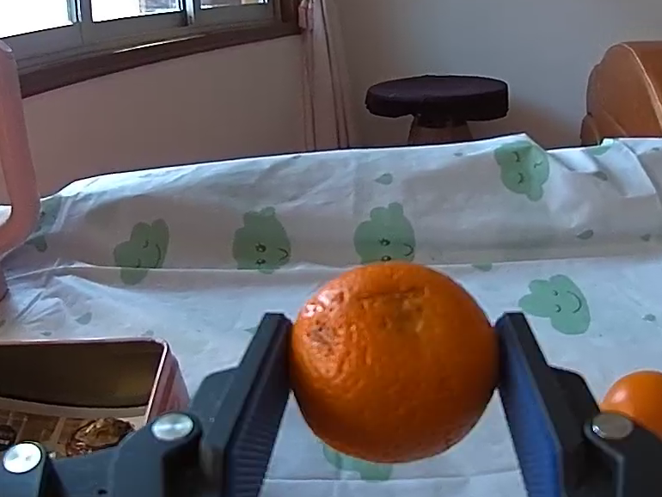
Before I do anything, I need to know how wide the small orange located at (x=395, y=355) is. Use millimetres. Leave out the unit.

43

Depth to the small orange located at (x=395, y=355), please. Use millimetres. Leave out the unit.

99

